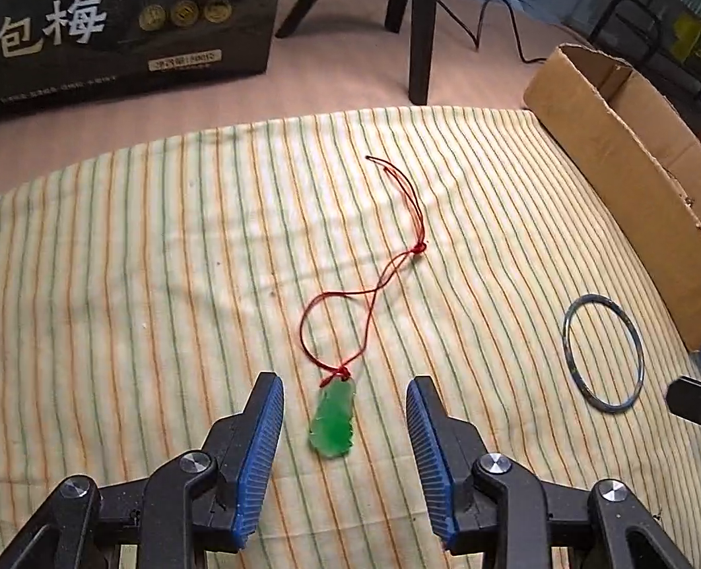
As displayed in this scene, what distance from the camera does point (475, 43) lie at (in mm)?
348

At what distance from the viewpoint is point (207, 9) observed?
18.9 centimetres

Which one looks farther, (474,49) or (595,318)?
(474,49)

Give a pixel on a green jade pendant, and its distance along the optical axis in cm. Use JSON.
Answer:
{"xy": [334, 419], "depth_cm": 15.0}

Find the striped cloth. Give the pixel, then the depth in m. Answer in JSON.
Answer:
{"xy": [77, 296], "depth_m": 0.146}

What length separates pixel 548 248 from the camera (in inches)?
8.83

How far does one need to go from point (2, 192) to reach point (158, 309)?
0.127m

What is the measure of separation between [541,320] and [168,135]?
0.227m

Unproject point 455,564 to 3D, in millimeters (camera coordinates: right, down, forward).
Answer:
(43, 114, 133)

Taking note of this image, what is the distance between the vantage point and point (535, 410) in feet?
0.569

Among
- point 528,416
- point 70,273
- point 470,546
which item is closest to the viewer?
point 470,546

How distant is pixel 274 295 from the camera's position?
17.1 cm

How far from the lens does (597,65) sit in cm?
29.5

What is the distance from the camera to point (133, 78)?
0.205 m

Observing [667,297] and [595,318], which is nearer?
[595,318]

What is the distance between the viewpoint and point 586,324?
0.670ft

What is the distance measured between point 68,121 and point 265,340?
187 millimetres

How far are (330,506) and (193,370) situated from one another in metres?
0.074

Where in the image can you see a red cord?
(394,263)

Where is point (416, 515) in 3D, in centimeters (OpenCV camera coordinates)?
(2.6, 9.1, 14.0)
